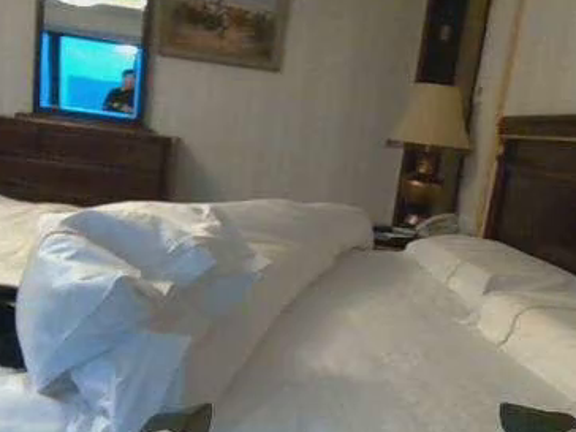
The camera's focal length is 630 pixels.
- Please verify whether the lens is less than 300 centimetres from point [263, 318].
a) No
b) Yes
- b
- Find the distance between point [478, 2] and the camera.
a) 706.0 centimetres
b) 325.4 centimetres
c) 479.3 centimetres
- b
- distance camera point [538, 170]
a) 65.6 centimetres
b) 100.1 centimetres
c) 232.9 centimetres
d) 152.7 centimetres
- c
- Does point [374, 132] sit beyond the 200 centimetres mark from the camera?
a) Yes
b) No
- a
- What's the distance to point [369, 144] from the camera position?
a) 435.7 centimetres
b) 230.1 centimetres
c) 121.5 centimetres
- a
